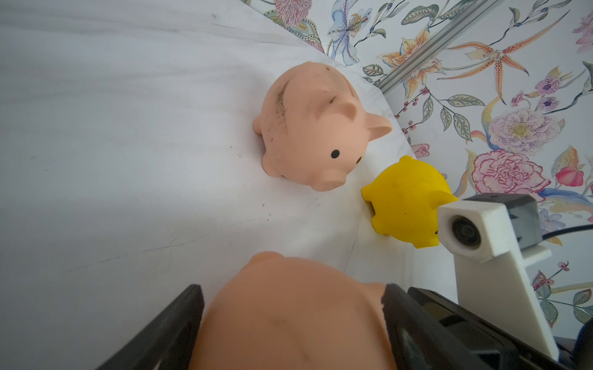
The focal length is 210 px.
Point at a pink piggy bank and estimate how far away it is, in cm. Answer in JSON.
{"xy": [313, 124], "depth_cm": 16.3}
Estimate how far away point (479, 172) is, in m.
0.591
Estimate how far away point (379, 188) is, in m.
0.303
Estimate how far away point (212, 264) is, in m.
0.148
